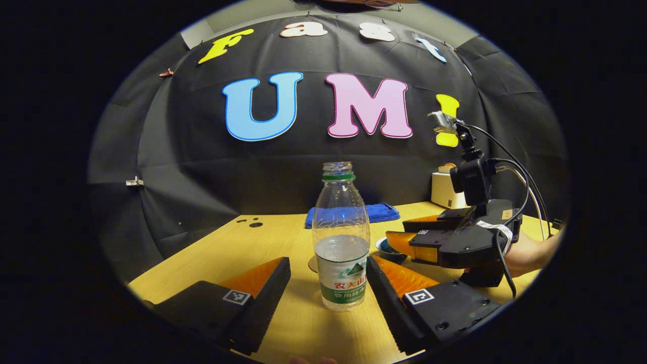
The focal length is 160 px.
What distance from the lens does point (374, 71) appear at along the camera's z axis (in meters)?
0.492

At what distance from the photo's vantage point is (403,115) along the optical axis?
547 millimetres

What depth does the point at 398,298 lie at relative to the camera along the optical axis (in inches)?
2.68

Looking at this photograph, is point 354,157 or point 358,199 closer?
point 358,199

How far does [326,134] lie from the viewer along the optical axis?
553mm

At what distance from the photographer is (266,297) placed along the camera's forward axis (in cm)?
7.9

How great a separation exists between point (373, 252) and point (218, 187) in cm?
64.0

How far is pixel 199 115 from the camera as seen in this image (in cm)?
47.4

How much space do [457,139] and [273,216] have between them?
989 mm

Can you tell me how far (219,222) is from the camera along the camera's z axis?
617 millimetres

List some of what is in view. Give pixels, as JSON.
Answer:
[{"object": "uncapped water bottle", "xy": [340, 243]}]

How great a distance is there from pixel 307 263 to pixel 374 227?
272mm

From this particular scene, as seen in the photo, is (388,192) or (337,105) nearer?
(337,105)

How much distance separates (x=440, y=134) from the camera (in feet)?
1.907

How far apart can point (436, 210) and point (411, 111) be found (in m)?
0.488

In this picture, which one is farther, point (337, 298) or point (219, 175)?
point (219, 175)

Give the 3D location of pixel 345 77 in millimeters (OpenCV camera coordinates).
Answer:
(87, -469, 492)

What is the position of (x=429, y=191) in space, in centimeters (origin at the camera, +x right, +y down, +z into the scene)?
(51.8, 4.1, 66.3)
